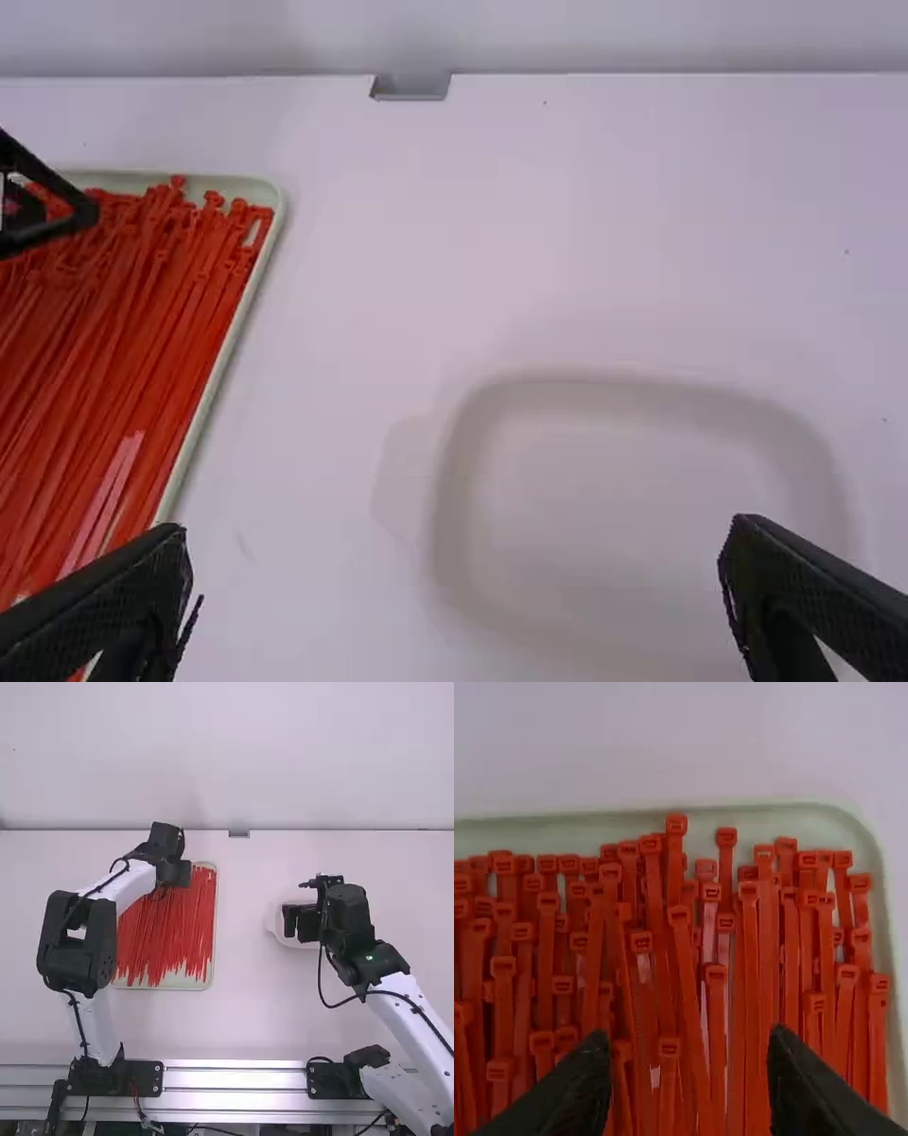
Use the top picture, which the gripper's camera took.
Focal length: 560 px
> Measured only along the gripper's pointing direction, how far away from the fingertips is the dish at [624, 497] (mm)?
155
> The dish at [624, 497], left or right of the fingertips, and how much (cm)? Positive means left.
-8.6
